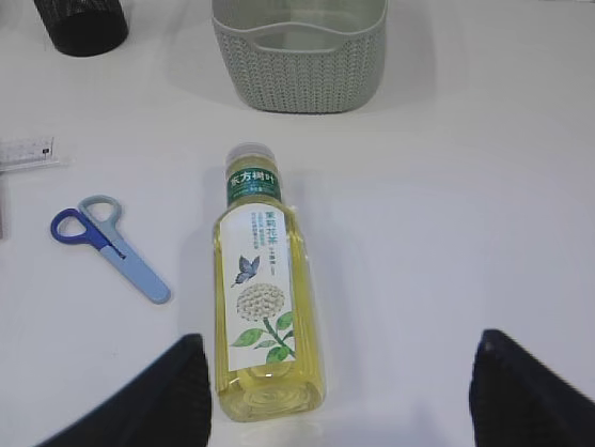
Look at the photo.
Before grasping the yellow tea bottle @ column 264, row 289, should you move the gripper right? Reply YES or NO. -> NO.
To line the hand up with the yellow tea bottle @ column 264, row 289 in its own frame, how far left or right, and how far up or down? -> Shift 4.2 centimetres to the left and 8.6 centimetres down.
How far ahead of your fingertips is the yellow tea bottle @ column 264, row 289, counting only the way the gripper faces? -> Still 17.6 centimetres.
